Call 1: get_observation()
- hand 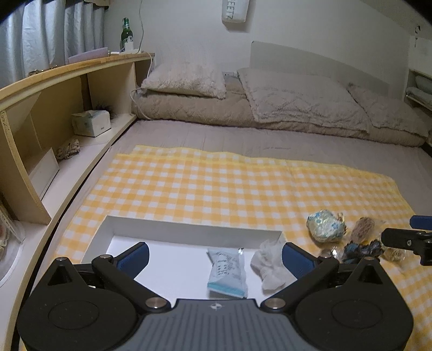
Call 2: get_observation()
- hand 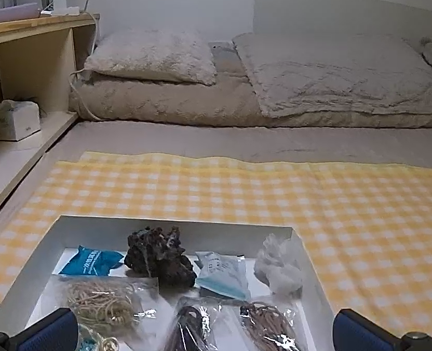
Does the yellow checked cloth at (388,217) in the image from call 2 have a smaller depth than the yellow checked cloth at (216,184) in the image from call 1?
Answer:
nope
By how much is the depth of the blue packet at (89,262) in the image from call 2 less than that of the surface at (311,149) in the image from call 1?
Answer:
26.4 cm
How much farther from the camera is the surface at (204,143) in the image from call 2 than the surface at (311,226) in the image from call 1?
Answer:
53.5 cm
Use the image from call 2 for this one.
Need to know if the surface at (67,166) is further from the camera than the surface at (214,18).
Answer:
nope
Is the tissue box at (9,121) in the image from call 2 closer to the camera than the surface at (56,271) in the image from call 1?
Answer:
nope
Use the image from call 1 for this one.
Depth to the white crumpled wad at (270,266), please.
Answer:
29.0 cm
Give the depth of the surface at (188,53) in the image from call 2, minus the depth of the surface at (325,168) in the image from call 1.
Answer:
49.0 cm
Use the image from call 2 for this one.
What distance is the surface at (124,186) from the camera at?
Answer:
67.8 cm
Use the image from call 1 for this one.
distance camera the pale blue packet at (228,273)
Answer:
28.4 cm
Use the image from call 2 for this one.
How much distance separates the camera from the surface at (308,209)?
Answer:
64.4 cm
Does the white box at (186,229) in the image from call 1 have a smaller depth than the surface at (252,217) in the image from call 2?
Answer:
yep
